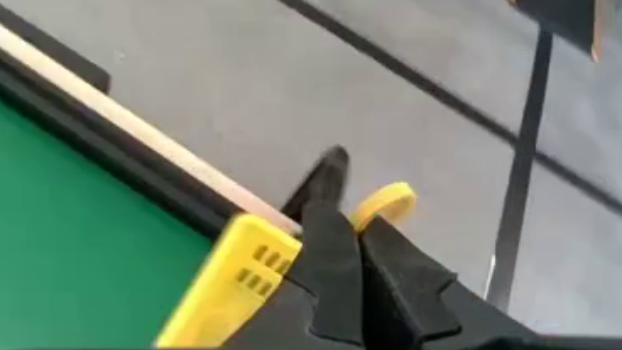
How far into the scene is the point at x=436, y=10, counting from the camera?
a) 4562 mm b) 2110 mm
b) 2110 mm
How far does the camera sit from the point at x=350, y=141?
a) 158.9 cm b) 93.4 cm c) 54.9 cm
a) 158.9 cm
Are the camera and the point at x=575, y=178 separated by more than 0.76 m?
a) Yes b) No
a) Yes
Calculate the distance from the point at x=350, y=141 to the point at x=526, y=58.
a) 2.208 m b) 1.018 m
b) 1.018 m
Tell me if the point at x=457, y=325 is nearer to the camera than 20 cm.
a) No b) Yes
b) Yes
